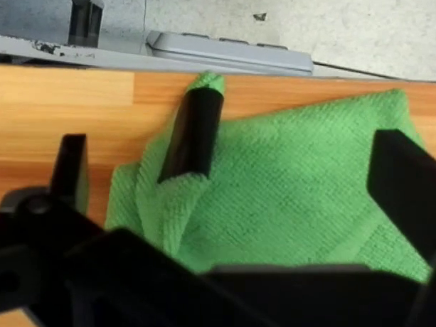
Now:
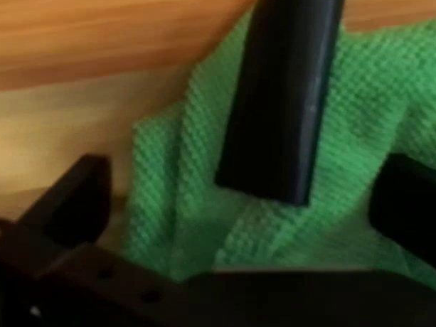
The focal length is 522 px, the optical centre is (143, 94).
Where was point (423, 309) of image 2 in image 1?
on the gripper
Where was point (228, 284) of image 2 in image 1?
on the gripper
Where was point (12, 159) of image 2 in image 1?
out of view
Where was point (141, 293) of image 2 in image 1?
on the gripper
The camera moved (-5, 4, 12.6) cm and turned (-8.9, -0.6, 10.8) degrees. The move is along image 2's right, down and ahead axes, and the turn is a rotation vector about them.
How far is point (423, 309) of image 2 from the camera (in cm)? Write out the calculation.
Match in image 1: it moves with the camera, so can't triangulate
Depth ≈ 7.4 cm
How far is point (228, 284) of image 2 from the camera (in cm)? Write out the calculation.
Match in image 1: it moves with the camera, so can't triangulate
Depth ≈ 8.2 cm
